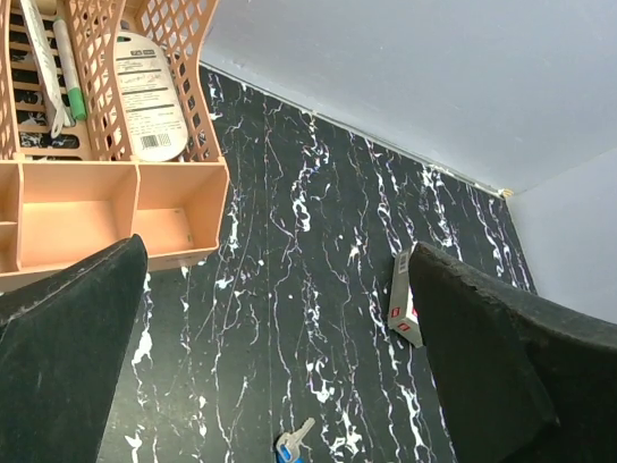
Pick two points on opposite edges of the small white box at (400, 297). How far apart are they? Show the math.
Actual size ~ 11.3 cm
Edges: (395, 256), (406, 338)
Size in pixels = sqrt((406 - 395)**2 + (338 - 256)**2) = 83 px
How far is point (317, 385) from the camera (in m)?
0.449
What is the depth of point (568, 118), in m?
0.753
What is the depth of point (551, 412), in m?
0.071
